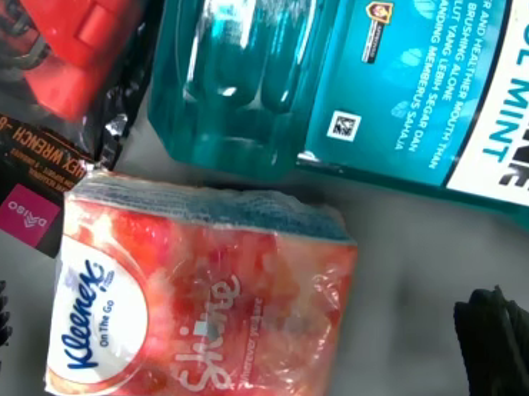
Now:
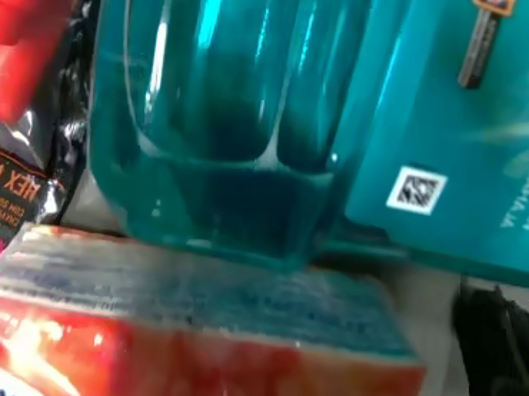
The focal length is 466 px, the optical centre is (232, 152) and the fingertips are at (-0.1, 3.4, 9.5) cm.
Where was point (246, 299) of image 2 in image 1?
[243, 211]
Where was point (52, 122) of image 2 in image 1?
[101, 123]
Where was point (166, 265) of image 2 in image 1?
[185, 195]
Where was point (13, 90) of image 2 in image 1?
[80, 99]
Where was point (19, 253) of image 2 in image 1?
[90, 183]
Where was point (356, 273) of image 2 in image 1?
[318, 204]
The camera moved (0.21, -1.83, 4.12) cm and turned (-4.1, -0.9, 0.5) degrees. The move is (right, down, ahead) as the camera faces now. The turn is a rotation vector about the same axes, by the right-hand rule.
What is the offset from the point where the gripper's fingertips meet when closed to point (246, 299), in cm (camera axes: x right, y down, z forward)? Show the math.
Match in image 1: (243, 211)
Lens distortion: small
With the camera's turn undone = (243, 211) rotated by (4.1, 0.9, -0.5) degrees = (251, 177)
Shift in y = 177 − 299 = -122 px
Pixels from centre = 177 − 152 = 25 px
Depth = (focal length × move down − pixels from centre × move ahead) / shift = (466 × (-1.83) − 25 × 4.12) / (-122) = (-852.78 − 103) / (-122) = -955.78 / (-122) = 7.8 cm
Right of the camera = (x − centre x) × depth / focal length = (246 − 232) × 7.8 / 466 = 0.2 cm
Down from the camera = (y − centre y) × depth / focal length = (299 − 152) × 7.8 / 466 = 2.5 cm
From the fingertips = (right, down, depth) − fingertips = (0.2, 2.5, 7.8) − (-0.1, 3.4, 9.5) = (0.3, -0.9, -1.7) cm
Between the fingers? maybe
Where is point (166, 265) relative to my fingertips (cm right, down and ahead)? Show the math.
Match in image 1: (185, 195)
Lens distortion: small
With the camera's turn undone = (185, 195) rotated by (4.1, 0.9, -0.5) degrees = (193, 162)
Shift in y = 162 − 265 = -103 px
Pixels from centre = 162 − 152 = 10 px
Depth = (focal length × move down − pixels from centre × move ahead) / shift = (466 × (-1.83) − 10 × 4.12) / (-103) = (-852.78 − 41.2) / (-103) = -893.98 / (-103) = 8.7 cm
Right of the camera = (x − centre x) × depth / focal length = (166 − 232) × 8.7 / 466 = -1.2 cm
Down from the camera = (y − centre y) × depth / focal length = (265 − 152) × 8.7 / 466 = 2.1 cm
From the fingertips = (right, down, depth) − fingertips = (-1.2, 2.1, 8.7) − (-0.1, 3.4, 9.5) = (-1.1, -1.3, -0.8) cm
Between the fingers? maybe
